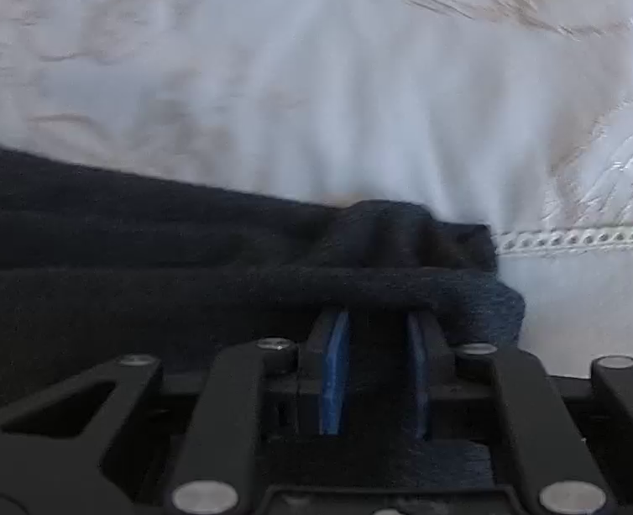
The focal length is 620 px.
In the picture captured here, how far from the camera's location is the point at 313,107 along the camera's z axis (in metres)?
0.20

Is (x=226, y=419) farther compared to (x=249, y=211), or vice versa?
(x=249, y=211)

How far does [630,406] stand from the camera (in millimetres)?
76

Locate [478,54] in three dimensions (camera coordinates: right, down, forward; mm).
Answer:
(52, -65, 186)

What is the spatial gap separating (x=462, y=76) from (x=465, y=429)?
0.414 ft

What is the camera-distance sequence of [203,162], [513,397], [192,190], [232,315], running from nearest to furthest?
[513,397], [232,315], [192,190], [203,162]

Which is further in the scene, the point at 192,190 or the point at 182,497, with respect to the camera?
the point at 192,190

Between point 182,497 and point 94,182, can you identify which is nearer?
point 182,497

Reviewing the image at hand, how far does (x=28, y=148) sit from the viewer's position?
231 millimetres

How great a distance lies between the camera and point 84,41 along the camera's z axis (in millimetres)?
237

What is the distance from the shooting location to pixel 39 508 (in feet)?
0.19

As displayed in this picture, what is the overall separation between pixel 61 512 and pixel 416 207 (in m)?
0.13

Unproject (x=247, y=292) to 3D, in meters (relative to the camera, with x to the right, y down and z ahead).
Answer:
(-0.017, 0.009, 0.154)

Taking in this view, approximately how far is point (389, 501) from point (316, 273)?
89 millimetres

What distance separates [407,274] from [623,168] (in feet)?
0.25

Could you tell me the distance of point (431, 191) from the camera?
180mm

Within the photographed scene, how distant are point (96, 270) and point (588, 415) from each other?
0.449 feet

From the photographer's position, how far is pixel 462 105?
0.603ft

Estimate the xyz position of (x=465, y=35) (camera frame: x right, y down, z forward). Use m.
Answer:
(0.048, -0.072, 0.190)

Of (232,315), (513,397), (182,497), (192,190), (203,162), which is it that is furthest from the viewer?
(203,162)

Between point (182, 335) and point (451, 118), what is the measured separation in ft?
0.33

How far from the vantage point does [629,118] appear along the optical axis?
6.53 inches

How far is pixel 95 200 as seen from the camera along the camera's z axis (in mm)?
186
